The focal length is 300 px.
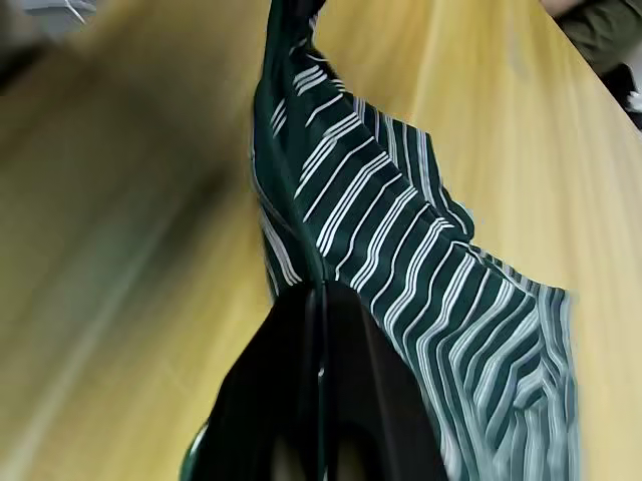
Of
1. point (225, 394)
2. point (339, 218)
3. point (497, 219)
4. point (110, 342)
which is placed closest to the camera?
point (225, 394)

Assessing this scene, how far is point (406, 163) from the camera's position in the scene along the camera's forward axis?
0.245m

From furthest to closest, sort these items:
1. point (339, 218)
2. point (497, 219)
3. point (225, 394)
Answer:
point (497, 219), point (339, 218), point (225, 394)

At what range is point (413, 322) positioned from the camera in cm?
20.7

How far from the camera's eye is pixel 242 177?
0.630 ft

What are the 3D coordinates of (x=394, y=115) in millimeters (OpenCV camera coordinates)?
(68, -133, 283)

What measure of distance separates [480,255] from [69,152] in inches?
11.38

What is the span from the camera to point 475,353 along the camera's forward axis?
224mm

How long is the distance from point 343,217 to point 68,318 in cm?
15.7

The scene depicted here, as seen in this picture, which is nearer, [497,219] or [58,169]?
[58,169]

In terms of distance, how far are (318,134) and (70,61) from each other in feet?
0.483

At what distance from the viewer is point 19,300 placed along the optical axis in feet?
0.427

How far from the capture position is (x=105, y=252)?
0.489 feet

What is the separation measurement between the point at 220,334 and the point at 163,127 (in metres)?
0.125

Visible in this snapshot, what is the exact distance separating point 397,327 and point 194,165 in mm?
162

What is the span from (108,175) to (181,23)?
5.02 inches

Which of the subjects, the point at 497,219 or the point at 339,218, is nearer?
the point at 339,218

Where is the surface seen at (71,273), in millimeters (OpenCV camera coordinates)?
(-116, 7, 141)

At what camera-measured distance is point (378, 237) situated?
0.215 metres

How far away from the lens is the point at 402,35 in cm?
32.8

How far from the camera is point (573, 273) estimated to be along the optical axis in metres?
0.346

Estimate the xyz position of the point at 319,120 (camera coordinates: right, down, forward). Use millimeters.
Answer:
(-2, -97, 215)

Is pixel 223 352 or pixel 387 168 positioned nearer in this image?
pixel 223 352
